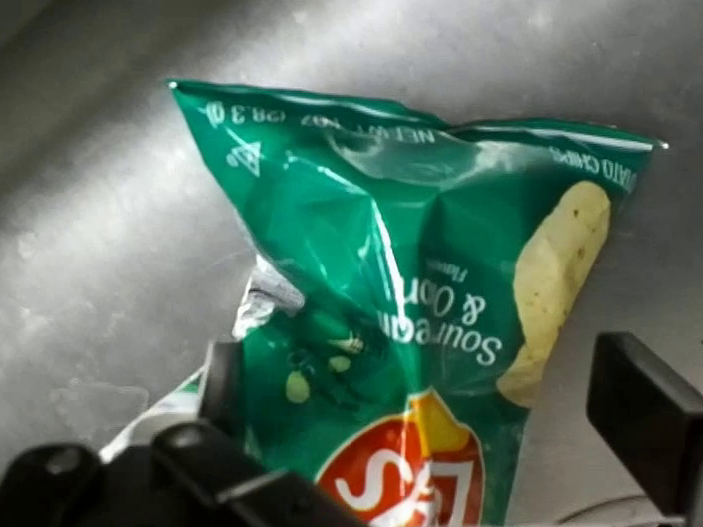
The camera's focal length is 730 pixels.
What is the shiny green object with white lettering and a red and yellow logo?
It is a bag of sour cream and onion flavoured potato chips.

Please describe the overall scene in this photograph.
A green bag of potato chips lies upside down on a grey, metallic-looking surface, with a white and green item partly visible behind it at the lower left. Black gripper parts reach into the view from the lower left and the right.

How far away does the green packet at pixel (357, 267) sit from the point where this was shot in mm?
Roughly 165 mm

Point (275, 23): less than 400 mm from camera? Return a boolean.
True

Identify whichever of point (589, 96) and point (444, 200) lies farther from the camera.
Point (589, 96)

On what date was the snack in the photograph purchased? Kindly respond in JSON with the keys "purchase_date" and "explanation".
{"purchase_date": null, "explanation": "The date of purchase cannot be determined from the photograph."}

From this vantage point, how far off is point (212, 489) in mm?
Roughly 97 mm

